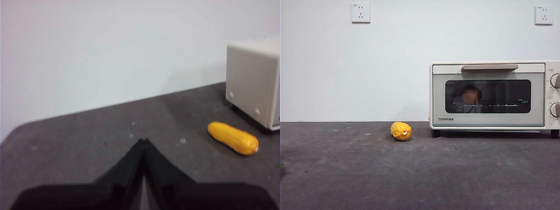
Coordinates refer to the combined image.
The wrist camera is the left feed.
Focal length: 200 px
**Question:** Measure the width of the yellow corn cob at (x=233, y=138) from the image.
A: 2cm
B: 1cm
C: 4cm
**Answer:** C: 4cm

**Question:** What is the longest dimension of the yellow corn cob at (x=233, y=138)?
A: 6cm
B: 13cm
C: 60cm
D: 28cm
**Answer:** B: 13cm

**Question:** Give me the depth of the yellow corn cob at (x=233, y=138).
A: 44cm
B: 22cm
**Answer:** A: 44cm

